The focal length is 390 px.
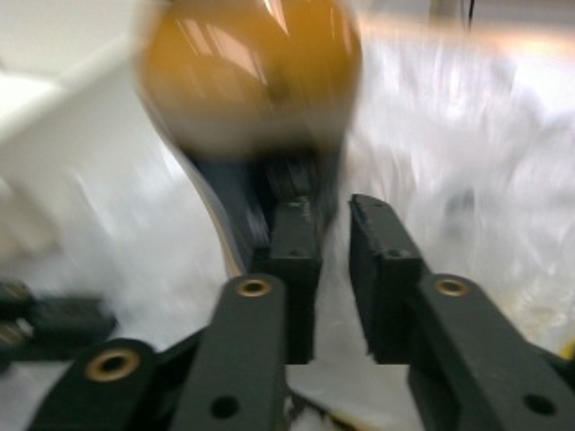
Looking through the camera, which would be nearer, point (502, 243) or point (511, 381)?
point (511, 381)

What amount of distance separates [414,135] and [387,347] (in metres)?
0.226

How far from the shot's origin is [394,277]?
0.241 ft

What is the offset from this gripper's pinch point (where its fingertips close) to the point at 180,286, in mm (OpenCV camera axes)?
(-71, 31, 97)

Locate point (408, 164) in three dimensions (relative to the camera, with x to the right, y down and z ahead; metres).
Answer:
(0.080, -0.034, 0.253)

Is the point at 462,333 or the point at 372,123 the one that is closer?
the point at 462,333

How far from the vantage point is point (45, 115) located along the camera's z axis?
0.624 ft

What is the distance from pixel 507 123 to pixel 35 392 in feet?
1.049

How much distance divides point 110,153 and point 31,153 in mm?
48

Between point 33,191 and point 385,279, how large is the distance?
19.1 centimetres

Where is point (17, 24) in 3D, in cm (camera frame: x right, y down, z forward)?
(-24.5, -17.4, 36.7)

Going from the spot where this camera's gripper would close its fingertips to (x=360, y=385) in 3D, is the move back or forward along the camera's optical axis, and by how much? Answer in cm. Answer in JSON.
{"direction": "forward", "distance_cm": 4.5}

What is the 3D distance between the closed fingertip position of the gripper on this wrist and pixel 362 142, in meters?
0.178

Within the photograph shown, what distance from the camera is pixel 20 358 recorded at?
0.149 meters

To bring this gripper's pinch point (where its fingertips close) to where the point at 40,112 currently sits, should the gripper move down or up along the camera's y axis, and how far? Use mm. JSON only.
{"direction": "up", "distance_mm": 56}

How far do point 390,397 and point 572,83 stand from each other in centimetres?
29.8

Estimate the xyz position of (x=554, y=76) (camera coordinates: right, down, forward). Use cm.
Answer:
(22.1, -11.5, 30.9)

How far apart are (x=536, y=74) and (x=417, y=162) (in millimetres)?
160

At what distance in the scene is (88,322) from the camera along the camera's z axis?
16.5 centimetres

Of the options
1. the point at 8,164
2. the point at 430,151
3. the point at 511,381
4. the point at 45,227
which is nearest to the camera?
the point at 511,381

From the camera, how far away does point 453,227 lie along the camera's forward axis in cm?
21.2

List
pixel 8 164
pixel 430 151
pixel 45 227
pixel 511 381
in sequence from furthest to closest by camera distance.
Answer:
pixel 430 151, pixel 45 227, pixel 8 164, pixel 511 381

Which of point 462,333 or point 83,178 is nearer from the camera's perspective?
point 462,333

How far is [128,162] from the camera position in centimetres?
25.1

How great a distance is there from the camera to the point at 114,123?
230mm

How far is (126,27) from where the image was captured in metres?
0.312

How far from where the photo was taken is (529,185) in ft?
0.747
